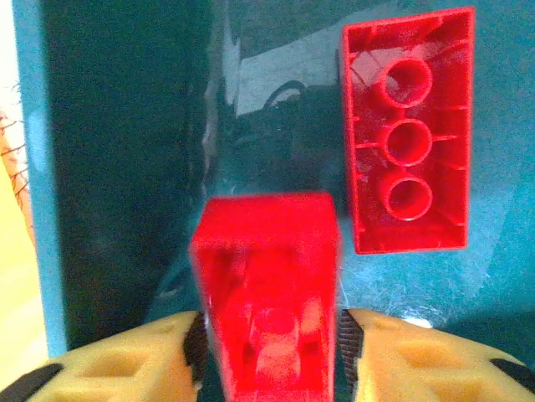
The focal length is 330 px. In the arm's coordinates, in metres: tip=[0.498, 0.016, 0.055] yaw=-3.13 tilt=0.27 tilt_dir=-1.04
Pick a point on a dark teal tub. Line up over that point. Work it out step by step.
Dark teal tub: pixel (125, 167)
Where the gripper would land: (274, 325)
Offset right in the picture ≈ -0.033 m
Offset up in the picture ≈ 0.046 m
Picture right, in the arm's axes = (cos(yaw), sin(yaw)) = (cos(-3.13), sin(-3.13)) = (-1.000, -0.012)
Picture up, in the arm's axes = (-sin(yaw), cos(yaw)) = (0.012, -1.000)
Move = offset right · picture right + offset up · picture up = -0.033 · (-1.000, -0.012) + 0.046 · (0.012, -1.000) = (0.034, -0.046) m
New position = tip + move = (0.498, 0.016) + (0.034, -0.046) = (0.532, -0.030) m
Distance to move = √(0.034² + (-0.046)²) = 0.057 m
Lined up to begin with (within 0.02 m)? 0.057 ≥ 0.02, so no
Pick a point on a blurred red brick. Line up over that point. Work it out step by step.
Blurred red brick: pixel (267, 293)
Where the gripper would land: (274, 325)
Offset right in the picture ≈ 0.000 m
Offset up in the picture ≈ 0.016 m
Picture right, in the arm's axes = (cos(yaw), sin(yaw)) = (cos(-3.13), sin(-3.13)) = (-1.000, -0.012)
Picture up, in the arm's axes = (-sin(yaw), cos(yaw)) = (0.012, -1.000)
Move = offset right · picture right + offset up · picture up = 0.000 · (-1.000, -0.012) + 0.016 · (0.012, -1.000) = (0.000, -0.016) m
New position = tip + move = (0.498, 0.016) + (0.000, -0.016) = (0.498, 0.000) m
Distance to move = √(0.000² + (-0.016)²) = 0.016 m
Lined up to begin with (within 0.02 m)? 0.016 < 0.02, so yes
